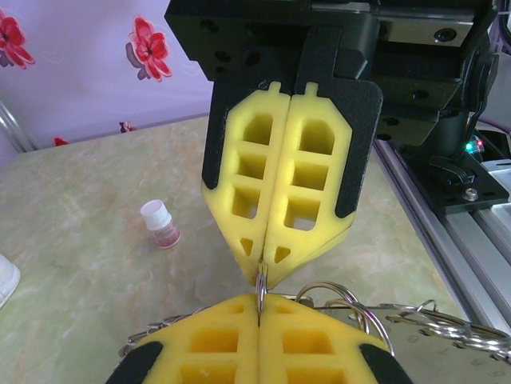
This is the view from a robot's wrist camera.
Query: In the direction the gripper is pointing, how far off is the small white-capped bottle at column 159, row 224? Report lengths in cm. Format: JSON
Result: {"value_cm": 20.4}
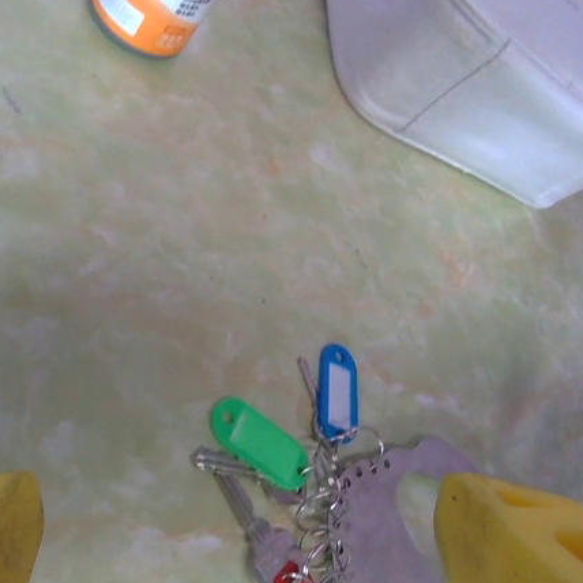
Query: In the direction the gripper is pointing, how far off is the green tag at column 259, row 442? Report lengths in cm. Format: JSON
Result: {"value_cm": 9.3}
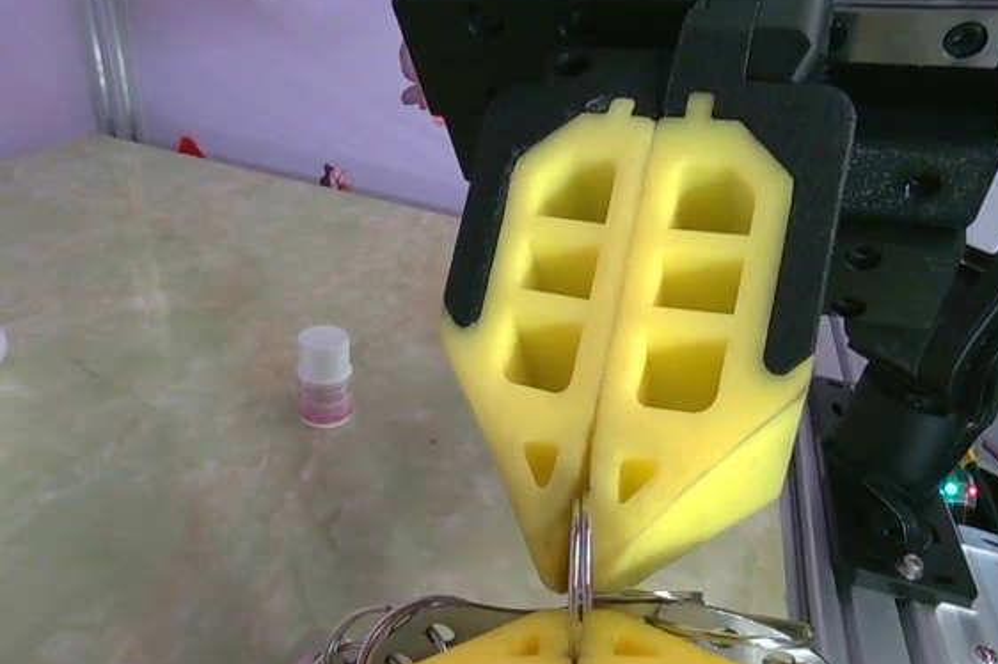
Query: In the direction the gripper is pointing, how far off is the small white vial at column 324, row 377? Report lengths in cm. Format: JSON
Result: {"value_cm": 25.1}
